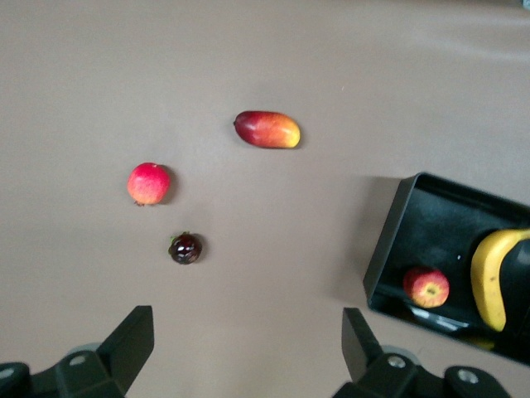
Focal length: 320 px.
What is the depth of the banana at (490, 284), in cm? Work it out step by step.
Real size ≈ 16.5 cm
Opposite edges: (481, 317), (506, 229)
Size in pixels = √((506 − 481)² + (317 − 229)²) = 91 px
Distance from the camera = focal length × real size ÷ size in pixels = 320 × 16.5 ÷ 91 = 58.0 cm
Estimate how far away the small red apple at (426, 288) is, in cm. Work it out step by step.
Real size ≈ 7.2 cm
Opposite edges: (426, 266), (426, 308)
Size in pixels = 308 − 266 = 42 px
Distance from the camera = focal length × real size ÷ size in pixels = 320 × 7.2 ÷ 42 = 54.9 cm
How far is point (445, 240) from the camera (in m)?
0.604
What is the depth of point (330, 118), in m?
0.607
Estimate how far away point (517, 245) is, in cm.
59.1
